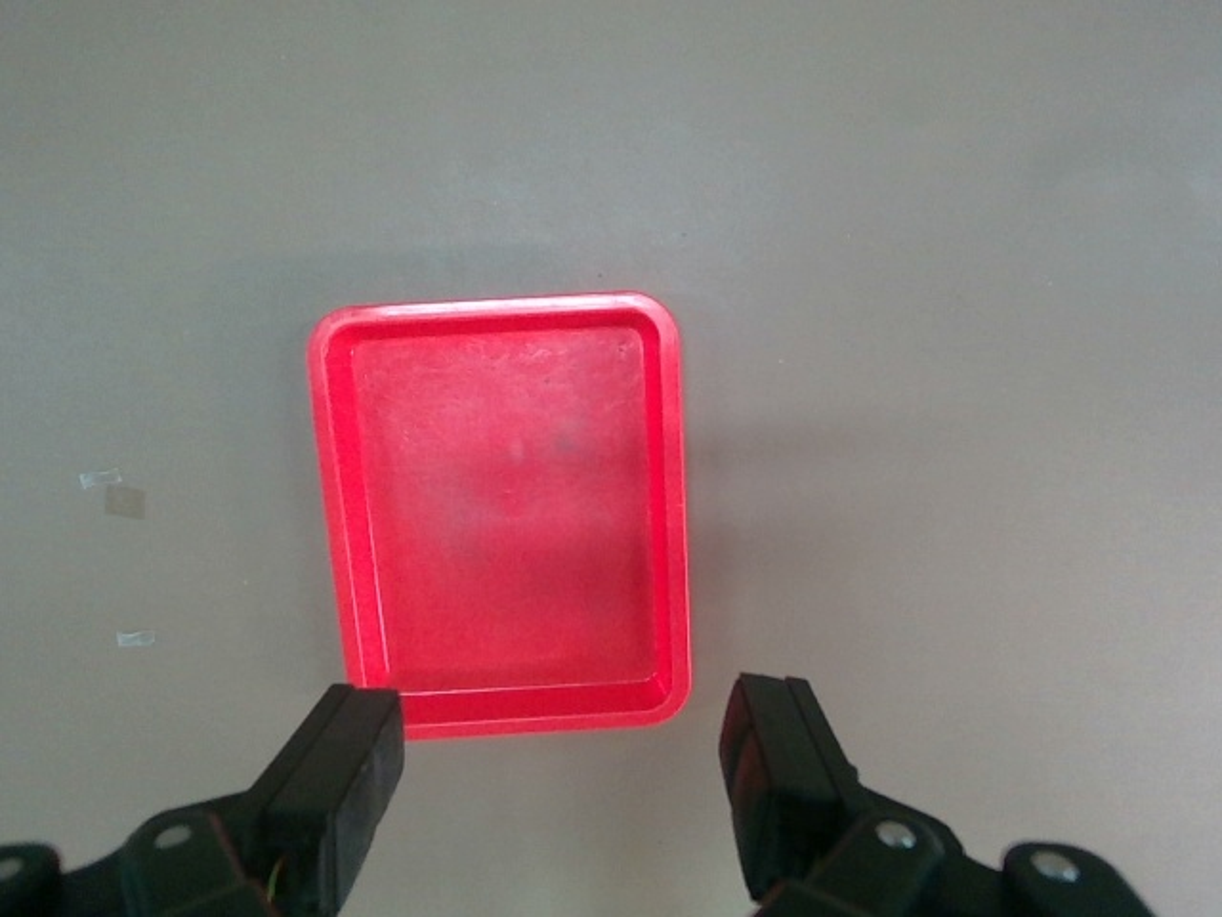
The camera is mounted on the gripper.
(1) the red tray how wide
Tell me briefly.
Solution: The true width of the red tray is 26.3 cm.
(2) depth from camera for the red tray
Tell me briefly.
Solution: The red tray is at a depth of 56.5 cm.
